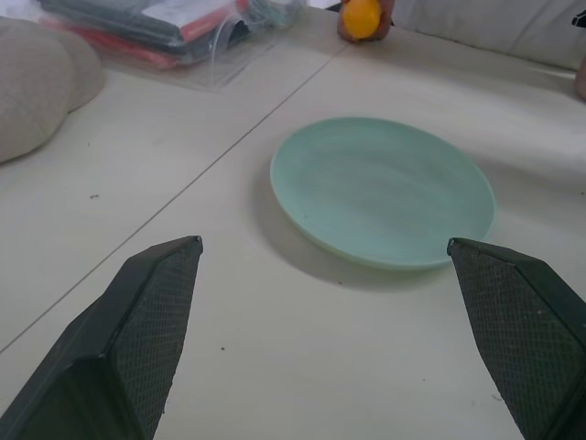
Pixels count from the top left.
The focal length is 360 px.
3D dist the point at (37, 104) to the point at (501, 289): 399 millimeters
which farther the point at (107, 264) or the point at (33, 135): the point at (33, 135)
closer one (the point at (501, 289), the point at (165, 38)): the point at (501, 289)
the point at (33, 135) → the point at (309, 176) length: 256 millimeters
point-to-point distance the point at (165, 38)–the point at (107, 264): 325 millimeters
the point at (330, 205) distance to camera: 300 millimeters
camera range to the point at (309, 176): 320 millimeters
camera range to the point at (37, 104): 332 millimeters
